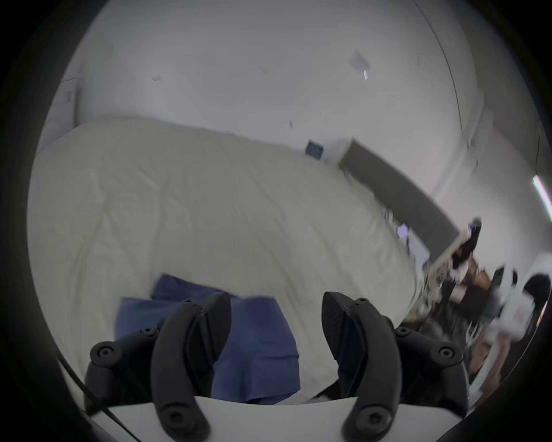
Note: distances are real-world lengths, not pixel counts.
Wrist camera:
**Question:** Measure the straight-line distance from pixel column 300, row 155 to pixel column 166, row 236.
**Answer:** The direct distance between pixel column 300, row 155 and pixel column 166, row 236 works out to 1258 mm.

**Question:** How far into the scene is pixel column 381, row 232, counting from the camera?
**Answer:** The camera is separated from pixel column 381, row 232 by 783 mm.

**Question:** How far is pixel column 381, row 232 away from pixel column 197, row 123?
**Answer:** distance from pixel column 381, row 232 to pixel column 197, row 123 is roughly 1285 mm

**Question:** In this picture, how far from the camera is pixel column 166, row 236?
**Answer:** The distance from the camera to pixel column 166, row 236 is 257 mm.

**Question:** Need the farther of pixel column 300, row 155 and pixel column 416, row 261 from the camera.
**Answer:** From the camera's viewpoint, the farther of pixel column 300, row 155 and pixel column 416, row 261 is pixel column 300, row 155.

